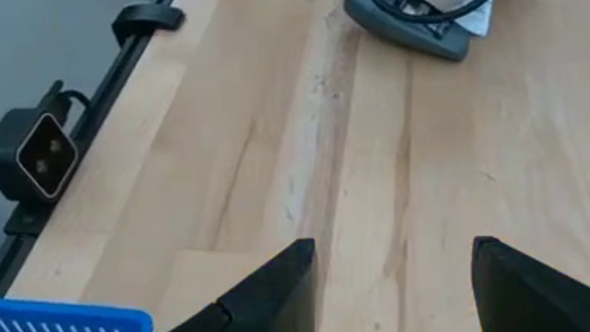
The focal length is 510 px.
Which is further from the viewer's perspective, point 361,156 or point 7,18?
point 7,18

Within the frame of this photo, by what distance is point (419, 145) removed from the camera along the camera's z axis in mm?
366

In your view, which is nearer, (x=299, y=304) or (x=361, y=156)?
(x=299, y=304)

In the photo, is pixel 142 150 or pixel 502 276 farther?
pixel 142 150

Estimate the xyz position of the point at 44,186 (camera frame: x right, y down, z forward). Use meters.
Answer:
(-0.155, 0.013, 0.335)

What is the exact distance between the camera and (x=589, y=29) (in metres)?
0.445

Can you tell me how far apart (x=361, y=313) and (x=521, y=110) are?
0.211m

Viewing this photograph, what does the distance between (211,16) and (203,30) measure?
2.3 centimetres

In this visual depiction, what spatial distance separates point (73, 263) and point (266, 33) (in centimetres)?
25.1

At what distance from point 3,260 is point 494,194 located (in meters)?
0.312

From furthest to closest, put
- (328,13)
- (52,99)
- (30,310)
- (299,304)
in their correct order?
(328,13) > (52,99) > (30,310) > (299,304)

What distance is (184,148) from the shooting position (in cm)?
37.7

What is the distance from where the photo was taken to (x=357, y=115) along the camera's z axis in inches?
15.30

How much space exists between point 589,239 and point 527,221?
0.128ft

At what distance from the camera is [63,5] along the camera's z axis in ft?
6.541

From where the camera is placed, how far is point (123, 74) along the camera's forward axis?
1.428 feet

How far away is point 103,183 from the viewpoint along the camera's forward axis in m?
0.360

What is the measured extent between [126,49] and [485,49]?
12.28 inches

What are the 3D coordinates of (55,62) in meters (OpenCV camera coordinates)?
(-0.786, -0.344, 1.773)

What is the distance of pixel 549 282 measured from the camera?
0.254 feet

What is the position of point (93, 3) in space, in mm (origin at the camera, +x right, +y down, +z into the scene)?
(-744, -604, 1985)

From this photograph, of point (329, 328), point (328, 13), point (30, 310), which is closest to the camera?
point (30, 310)

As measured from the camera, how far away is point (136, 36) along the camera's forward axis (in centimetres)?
46.8
